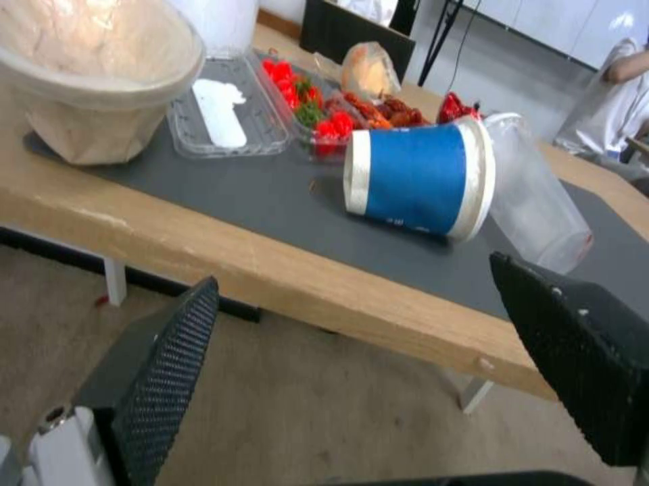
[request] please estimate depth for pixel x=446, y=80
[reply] 277 centimeters.
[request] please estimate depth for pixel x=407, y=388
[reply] 116 centimeters.
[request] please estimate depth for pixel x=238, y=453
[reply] 84 centimeters.
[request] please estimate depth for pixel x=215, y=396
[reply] 92 centimeters.
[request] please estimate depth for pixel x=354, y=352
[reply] 118 centimeters.
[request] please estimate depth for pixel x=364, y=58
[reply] 49 centimeters.
